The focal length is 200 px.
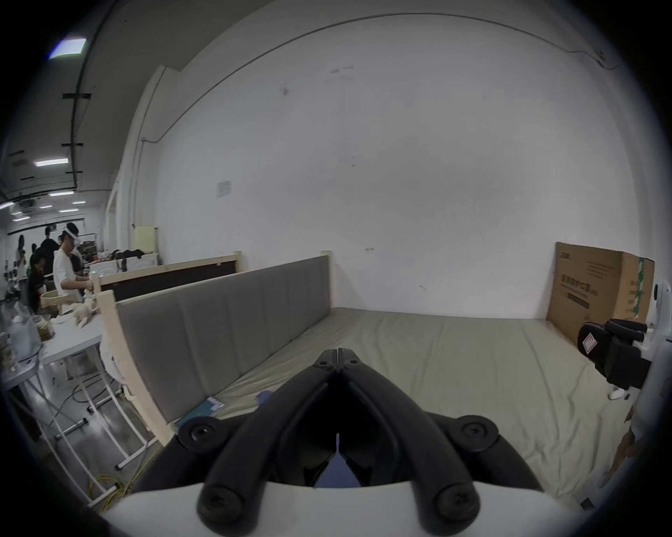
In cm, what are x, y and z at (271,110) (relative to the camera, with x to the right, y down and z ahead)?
(-57.0, -138.9, 131.7)

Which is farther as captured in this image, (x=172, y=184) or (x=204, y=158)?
(x=172, y=184)

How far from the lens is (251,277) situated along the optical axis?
649mm

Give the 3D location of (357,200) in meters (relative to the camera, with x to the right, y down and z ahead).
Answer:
(0.128, -0.425, 1.176)

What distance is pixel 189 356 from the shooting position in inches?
16.17

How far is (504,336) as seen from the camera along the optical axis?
70.5 cm

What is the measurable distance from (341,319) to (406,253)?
532 millimetres

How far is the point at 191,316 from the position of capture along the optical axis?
433 millimetres

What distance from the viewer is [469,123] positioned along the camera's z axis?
31.72 inches

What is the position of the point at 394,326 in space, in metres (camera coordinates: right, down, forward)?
(0.300, 0.293, 0.967)

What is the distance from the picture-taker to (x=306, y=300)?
0.979 m

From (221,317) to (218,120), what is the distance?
7.692 ft

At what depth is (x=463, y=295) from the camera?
1003 mm

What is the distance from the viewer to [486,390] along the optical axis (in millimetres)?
430

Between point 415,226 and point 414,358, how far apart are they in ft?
2.347

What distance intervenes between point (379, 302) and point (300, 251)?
25.43 inches

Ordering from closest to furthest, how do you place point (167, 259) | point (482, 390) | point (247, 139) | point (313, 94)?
point (482, 390) < point (313, 94) < point (247, 139) < point (167, 259)

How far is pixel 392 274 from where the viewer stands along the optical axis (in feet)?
3.792

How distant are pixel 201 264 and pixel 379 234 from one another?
1274 millimetres

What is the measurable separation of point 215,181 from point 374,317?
1.927 m

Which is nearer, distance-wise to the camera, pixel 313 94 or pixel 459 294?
pixel 459 294

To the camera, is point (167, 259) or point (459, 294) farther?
point (167, 259)

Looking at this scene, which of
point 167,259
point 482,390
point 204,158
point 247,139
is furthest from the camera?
point 167,259
